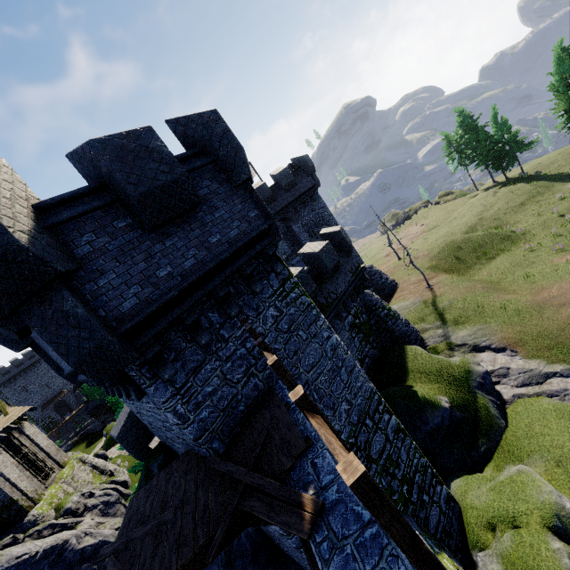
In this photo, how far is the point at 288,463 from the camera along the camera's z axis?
4.61 m

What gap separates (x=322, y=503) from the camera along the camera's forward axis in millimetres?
3691

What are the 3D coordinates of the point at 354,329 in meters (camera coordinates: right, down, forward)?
(4.41, 2.78, 17.97)

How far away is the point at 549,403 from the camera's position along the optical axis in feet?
40.4

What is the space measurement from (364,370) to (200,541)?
14576mm

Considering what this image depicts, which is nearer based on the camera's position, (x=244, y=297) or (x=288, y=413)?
(x=288, y=413)

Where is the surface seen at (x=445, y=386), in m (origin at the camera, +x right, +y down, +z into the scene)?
(8.30, 5.22, 14.72)

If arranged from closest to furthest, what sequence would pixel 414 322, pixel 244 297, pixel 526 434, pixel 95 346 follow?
pixel 95 346, pixel 244 297, pixel 526 434, pixel 414 322

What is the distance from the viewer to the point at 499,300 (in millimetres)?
18875

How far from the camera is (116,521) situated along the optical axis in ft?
69.2

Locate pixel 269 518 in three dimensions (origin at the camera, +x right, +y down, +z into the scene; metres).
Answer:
(-0.21, 3.21, 3.91)

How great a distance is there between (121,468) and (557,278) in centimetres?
3896

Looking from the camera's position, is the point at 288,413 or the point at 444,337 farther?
the point at 444,337

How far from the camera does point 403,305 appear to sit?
24.3 metres

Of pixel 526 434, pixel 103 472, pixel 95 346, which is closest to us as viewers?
pixel 95 346

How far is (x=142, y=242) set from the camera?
18.7 feet

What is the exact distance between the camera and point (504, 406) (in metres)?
13.7

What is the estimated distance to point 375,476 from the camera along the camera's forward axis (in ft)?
28.0

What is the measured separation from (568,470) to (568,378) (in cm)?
567

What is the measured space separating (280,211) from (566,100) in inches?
1612

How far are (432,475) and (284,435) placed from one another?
8273 millimetres

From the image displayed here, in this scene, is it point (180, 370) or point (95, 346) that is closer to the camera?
point (95, 346)

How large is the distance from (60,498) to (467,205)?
55.3 meters
